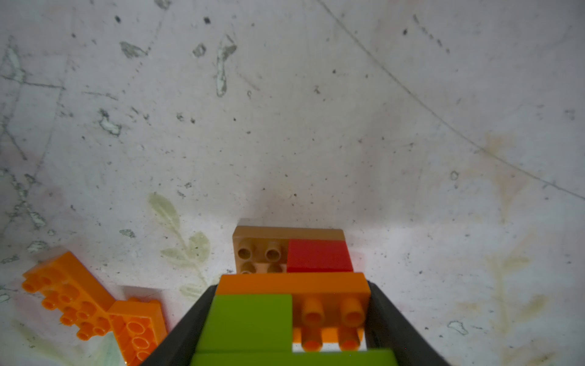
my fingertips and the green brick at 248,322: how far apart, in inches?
Around 1.1 inches to the green brick at 248,322.

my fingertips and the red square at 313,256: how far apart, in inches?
Around 0.8 inches to the red square at 313,256.

